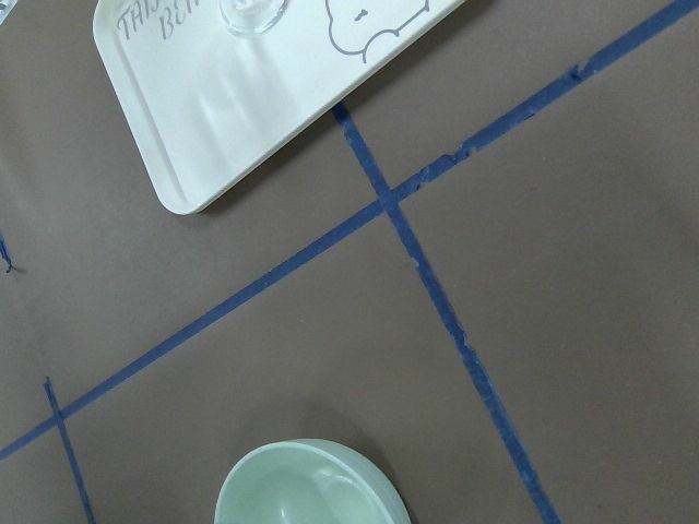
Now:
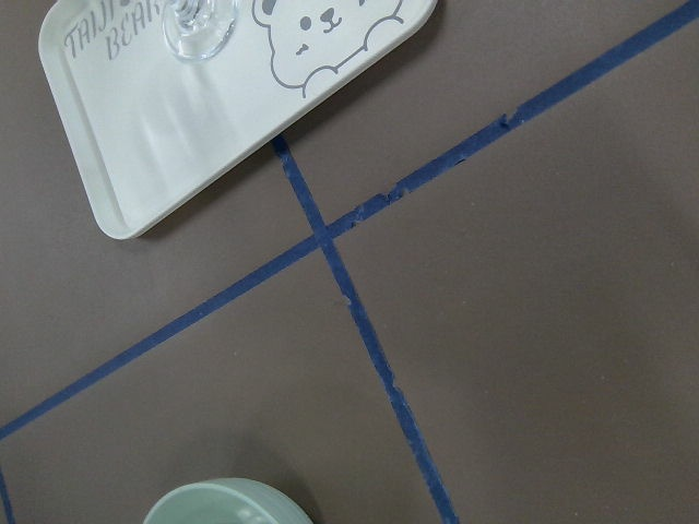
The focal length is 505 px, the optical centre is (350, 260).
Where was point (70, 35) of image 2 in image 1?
[123, 18]
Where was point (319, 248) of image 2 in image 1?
[384, 212]
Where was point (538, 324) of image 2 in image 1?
[617, 276]
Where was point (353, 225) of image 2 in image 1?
[419, 187]
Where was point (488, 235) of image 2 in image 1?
[561, 189]
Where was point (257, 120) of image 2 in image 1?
[316, 89]
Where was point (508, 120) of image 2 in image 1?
[579, 72]
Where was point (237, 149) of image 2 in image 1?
[297, 118]
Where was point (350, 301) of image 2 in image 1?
[417, 263]
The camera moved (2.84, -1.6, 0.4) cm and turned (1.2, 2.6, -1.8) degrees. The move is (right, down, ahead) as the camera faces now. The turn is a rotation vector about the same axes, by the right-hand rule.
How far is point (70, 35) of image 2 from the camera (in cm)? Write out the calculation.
In image 1: (123, 18)
Lens distortion: small
With the camera's turn undone = (123, 18) rotated by (-1.2, -2.6, 1.8) degrees = (105, 18)
Disparity in x = 105 - 70 = 35 px
Pixels from centre = 105 - 350 = -245 px
Depth = (focal length * move right - pixels from centre * move ahead) / disparity = (505 * 2.84 - (-245) * 0.4) / 35 = (1434.2 - (-98)) / 35 = 1532.2 / 35 = 43.8 cm
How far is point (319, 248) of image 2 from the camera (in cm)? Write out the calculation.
In image 1: (384, 212)
Lens distortion: small
With the camera's turn undone = (384, 212) rotated by (-1.2, -2.6, 1.8) degrees = (362, 223)
Disparity in x = 362 - 319 = 43 px
Pixels from centre = 362 - 350 = 12 px
Depth = (focal length * move right - pixels from centre * move ahead) / disparity = (505 * 2.84 - 12 * 0.4) / 43 = (1434.2 - 4.8) / 43 = 1429.4 / 43 = 33.2 cm
